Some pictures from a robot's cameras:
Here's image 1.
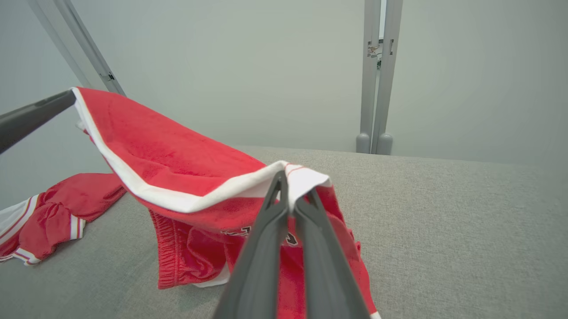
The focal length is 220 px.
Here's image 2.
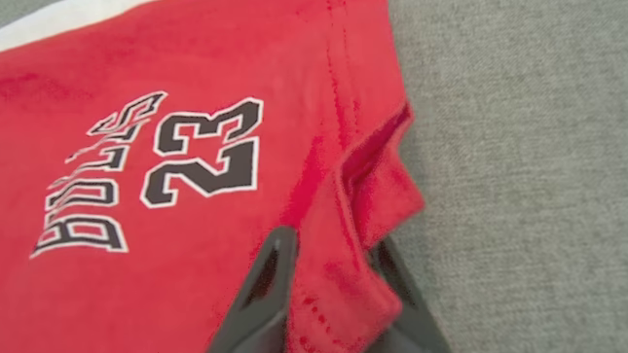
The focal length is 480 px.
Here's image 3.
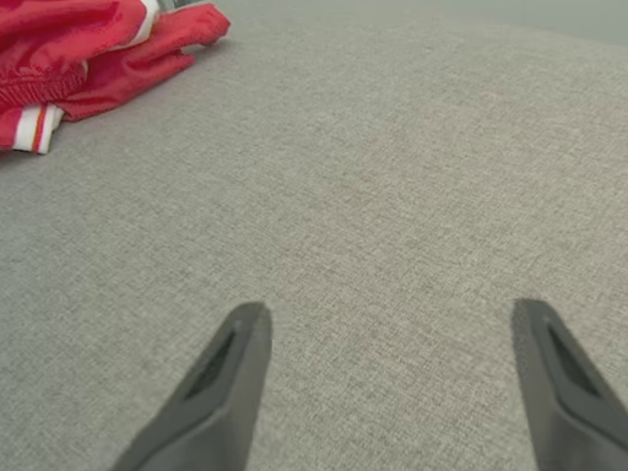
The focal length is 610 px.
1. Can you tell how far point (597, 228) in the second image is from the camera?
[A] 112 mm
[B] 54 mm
A
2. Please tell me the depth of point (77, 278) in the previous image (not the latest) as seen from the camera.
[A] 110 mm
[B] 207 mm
A
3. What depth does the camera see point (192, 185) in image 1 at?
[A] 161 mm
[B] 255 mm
A
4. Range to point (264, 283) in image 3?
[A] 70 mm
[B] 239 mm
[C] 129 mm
B
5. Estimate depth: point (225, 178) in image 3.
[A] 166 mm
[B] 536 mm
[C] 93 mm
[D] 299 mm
D
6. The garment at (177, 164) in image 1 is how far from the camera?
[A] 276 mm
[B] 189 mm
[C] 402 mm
B
